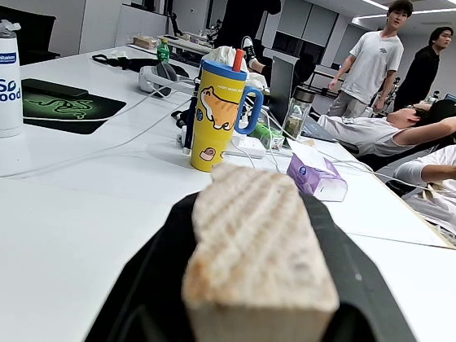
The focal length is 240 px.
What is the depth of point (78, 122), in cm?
56.3
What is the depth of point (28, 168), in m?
0.381
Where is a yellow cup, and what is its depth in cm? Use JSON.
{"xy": [221, 95], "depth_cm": 44.6}
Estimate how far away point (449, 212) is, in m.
0.953
